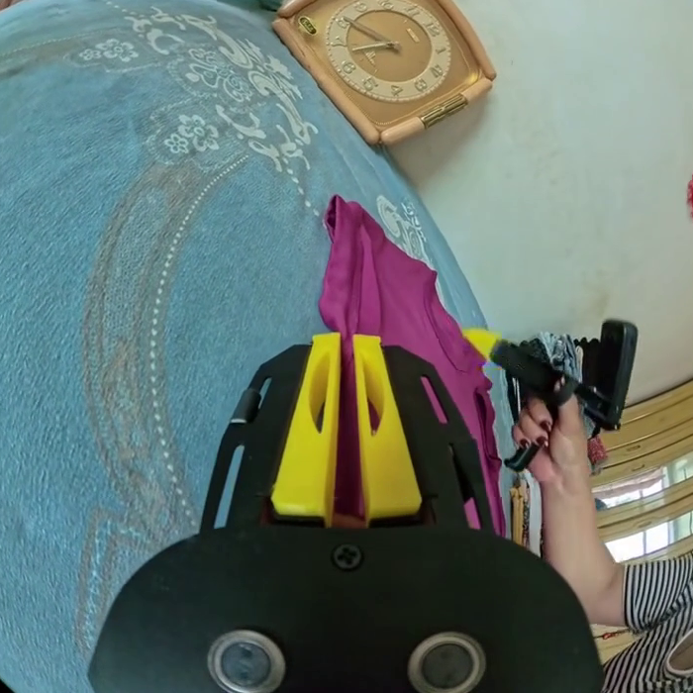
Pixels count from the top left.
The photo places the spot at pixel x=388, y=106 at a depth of 480 mm.
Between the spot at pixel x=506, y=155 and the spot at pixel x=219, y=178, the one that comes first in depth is the spot at pixel x=219, y=178.
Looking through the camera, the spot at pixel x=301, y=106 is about 321 mm away.
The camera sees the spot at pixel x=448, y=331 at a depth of 505 mm.
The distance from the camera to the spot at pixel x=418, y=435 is 78 mm.
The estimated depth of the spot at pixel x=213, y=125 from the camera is 172 mm.
